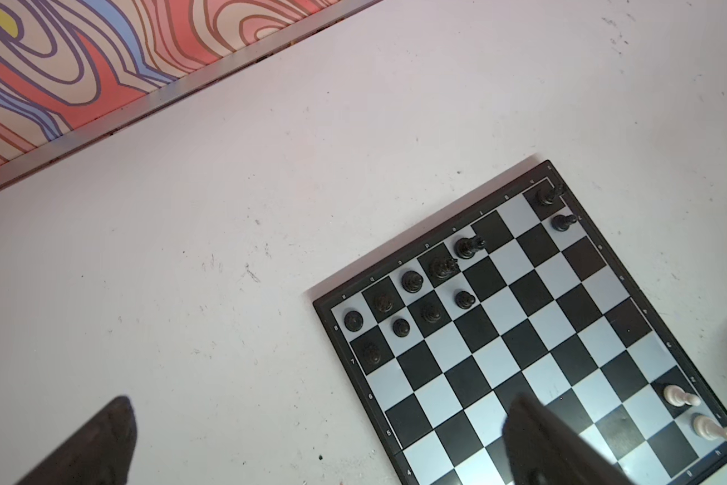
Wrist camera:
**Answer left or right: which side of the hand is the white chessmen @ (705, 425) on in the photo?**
Right

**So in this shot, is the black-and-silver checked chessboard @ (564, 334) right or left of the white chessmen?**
Left

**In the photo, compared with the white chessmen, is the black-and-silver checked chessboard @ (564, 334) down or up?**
Up

